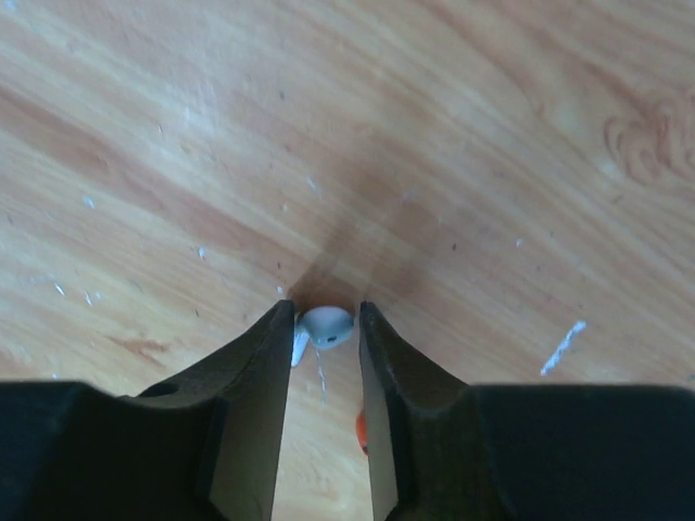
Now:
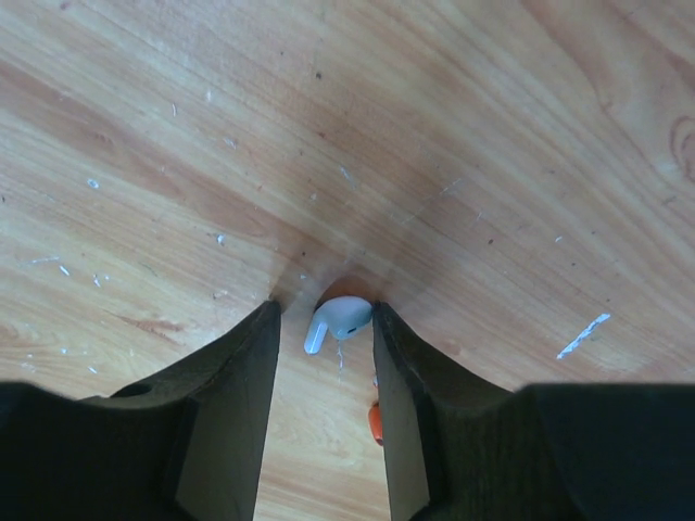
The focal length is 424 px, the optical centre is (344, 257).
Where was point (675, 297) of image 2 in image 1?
[648, 302]
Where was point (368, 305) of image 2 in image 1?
[346, 314]
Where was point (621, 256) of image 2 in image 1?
[584, 259]
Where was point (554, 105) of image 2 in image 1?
[492, 113]
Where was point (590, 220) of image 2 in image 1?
[546, 222]
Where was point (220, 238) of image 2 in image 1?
[202, 251]
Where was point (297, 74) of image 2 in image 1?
[263, 95]
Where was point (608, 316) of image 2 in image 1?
[584, 324]
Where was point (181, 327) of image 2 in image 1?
[166, 347]
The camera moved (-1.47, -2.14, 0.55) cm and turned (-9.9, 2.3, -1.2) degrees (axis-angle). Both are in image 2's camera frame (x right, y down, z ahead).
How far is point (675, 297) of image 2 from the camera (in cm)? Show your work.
Match in image 1: (648, 302)
Lens distortion: small
With the camera's turn undone = (648, 302) rotated by (9.9, -2.3, 1.2) degrees = (621, 234)
Parallax in y = 234 - 297 = -63 px
Pixels from centre = 234 - 257 = -23 px
Depth = (focal length × move down - pixels from centre × move ahead) / parallax = (424 × (-2.14) - (-23) × 0.55) / (-63) = (-907.36 - (-12.65)) / (-63) = -894.71 / (-63) = 14.2 cm
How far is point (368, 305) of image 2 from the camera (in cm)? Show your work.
Match in image 1: (346, 314)
Lens distortion: small
With the camera's turn undone = (346, 314) rotated by (9.9, -2.3, 1.2) degrees = (329, 240)
Parallax in y = 240 - 305 = -65 px
Pixels from centre = 240 - 257 = -17 px
Depth = (focal length × move down - pixels from centre × move ahead) / parallax = (424 × (-2.14) - (-17) × 0.55) / (-65) = (-907.36 - (-9.35)) / (-65) = -898.01 / (-65) = 13.8 cm
